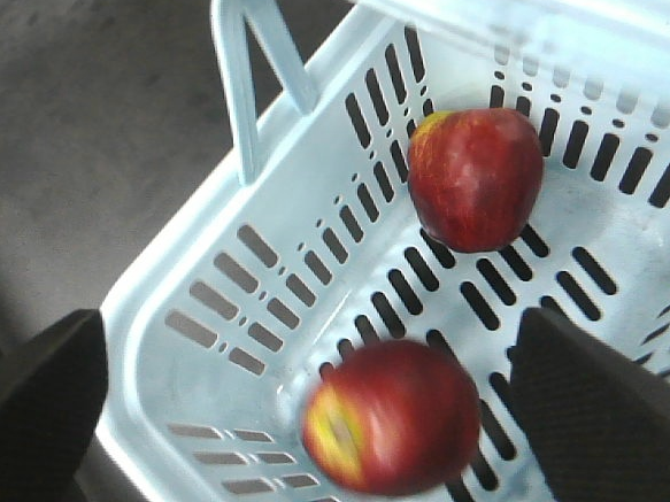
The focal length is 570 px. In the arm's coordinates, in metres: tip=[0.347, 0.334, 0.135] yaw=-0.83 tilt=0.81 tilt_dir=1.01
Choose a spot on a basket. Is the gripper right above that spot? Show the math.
Basket: at (161, 295)
Where the gripper would land: (396, 407)
Gap right in the picture ≈ -0.095 m
Gap up in the picture ≈ 0.042 m
Picture right, in the arm's axes = (cos(yaw), sin(yaw)) = (cos(-0.83), sin(-0.83)) = (0.675, -0.738)
Picture up, in the arm's axes = (-sin(yaw), cos(yaw)) = (0.738, 0.675)
Move = gap right * picture right + gap up * picture up = -0.095 * (0.675, -0.738) + 0.042 * (0.738, 0.675) = (-0.033, 0.098) m
Goal = tip + move = (0.347, 0.334) + (-0.033, 0.098) = (0.314, 0.432) m
Length of the move = sqrt((-0.033)^2 + 0.098^2) = 0.103 m
Lined up (within 0.02 m)? 0.103 >= 0.02, so no
